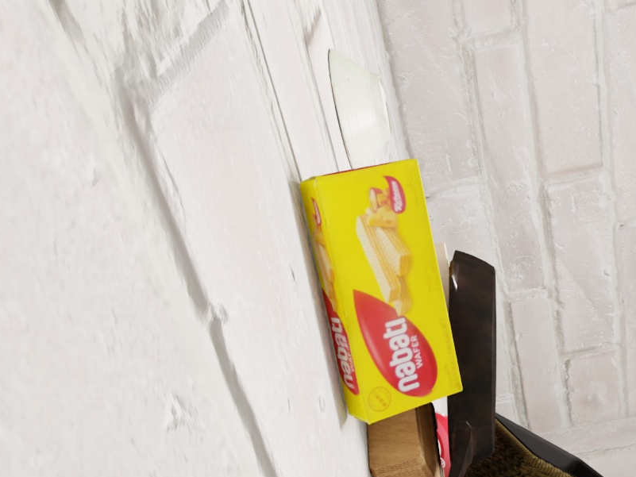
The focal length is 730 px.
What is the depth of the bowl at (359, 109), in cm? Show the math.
Endpoints: (336, 50), (359, 168)
Physical span ≈ 16.3 cm
Span in pixels = √((359 − 336)² + (168 − 50)²) = 120 px
Depth = focal length × physical span ÷ span in pixels = 730 × 16.3 ÷ 120 = 99.2 cm
